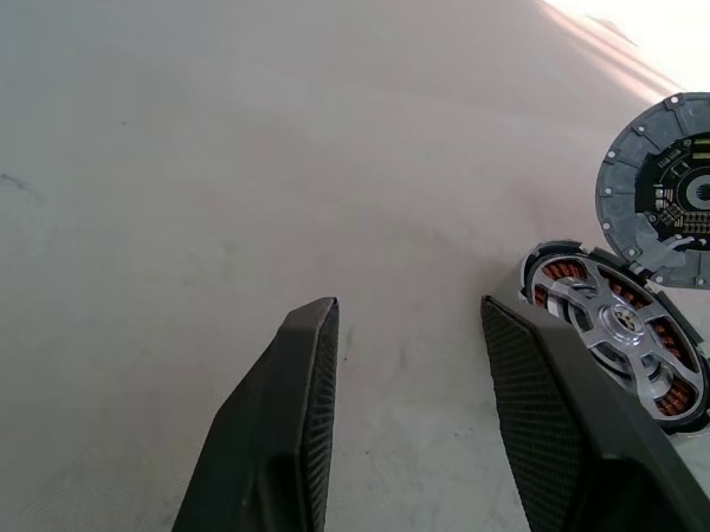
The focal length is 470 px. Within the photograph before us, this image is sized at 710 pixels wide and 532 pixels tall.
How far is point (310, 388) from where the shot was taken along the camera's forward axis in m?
0.070

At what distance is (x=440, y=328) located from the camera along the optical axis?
0.198 metres

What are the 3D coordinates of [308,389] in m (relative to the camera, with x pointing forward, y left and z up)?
(0.069, 0.007, -0.018)

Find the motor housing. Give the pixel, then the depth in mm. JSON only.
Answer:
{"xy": [620, 339], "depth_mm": 188}

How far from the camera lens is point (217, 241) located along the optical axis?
187 mm

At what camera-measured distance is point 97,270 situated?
161 millimetres

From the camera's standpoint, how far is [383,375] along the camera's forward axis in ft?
0.561

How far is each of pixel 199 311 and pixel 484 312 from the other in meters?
0.101

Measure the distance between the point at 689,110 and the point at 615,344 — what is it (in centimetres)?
10.2

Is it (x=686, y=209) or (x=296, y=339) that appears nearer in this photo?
(x=296, y=339)

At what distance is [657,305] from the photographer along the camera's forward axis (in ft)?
0.661

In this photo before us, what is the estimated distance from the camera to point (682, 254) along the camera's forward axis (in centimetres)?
19.8

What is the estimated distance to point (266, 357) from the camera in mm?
76

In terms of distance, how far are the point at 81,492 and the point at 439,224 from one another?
187mm

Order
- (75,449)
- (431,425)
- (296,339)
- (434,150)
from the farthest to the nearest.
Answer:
(434,150)
(431,425)
(75,449)
(296,339)

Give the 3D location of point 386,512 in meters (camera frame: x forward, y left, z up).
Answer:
(0.140, -0.009, -0.075)

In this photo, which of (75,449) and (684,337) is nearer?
(75,449)
